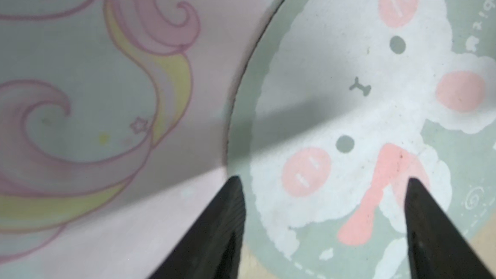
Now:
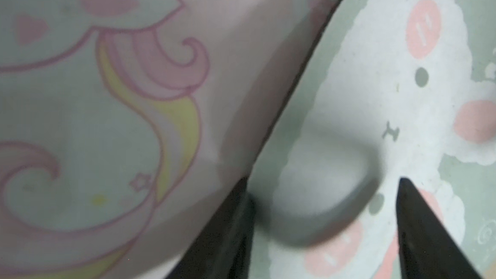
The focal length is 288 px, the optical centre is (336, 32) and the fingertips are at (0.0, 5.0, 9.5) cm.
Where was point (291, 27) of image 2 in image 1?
out of view
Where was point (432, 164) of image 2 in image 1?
[414, 127]
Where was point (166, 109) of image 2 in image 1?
[162, 63]
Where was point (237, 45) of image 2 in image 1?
[223, 10]
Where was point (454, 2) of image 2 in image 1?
out of view
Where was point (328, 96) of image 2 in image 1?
[291, 45]
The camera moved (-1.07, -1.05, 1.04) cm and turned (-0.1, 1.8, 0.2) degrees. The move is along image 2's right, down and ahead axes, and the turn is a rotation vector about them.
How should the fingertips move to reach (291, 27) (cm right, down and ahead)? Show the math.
Same point in image 1: out of view, so can't triangulate
Estimated depth ≈ 8.8 cm
Right of the camera = (x - centre x) × depth / focal length = (291 - 336) × 8.8 / 288 = -1.4 cm
Down from the camera = (y - centre y) × depth / focal length = (27 - 32) × 8.8 / 288 = -0.2 cm
Offset = (right, down, depth) - fingertips = (-1.4, -0.2, 8.8) - (0.0, 5.0, 9.5) = (-1.4, -5.2, -0.7) cm
Between the fingers? no
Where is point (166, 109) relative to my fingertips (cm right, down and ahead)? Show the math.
Same point in image 1: (162, 63)
Lens distortion: small
Corrected for the turn = (162, 63) rotated by (0.1, -1.8, -0.2) degrees = (150, 64)
Disparity in y = 64 - 109 = -45 px
Pixels from centre = 64 - 32 = 32 px
Depth = (focal length × move down - pixels from centre × move ahead) / disparity = (288 × (-1.05) - 32 × 1.04) / (-45) = (-302.4 - 33.28) / (-45) = -335.68 / (-45) = 7.5 cm
Right of the camera = (x - centre x) × depth / focal length = (166 - 336) × 7.5 / 288 = -4.4 cm
Down from the camera = (y - centre y) × depth / focal length = (109 - 32) × 7.5 / 288 = 2.0 cm
Offset = (right, down, depth) - fingertips = (-4.4, 2.0, 7.5) - (0.0, 5.0, 9.5) = (-4.4, -3.0, -2.0) cm
Between the fingers? no
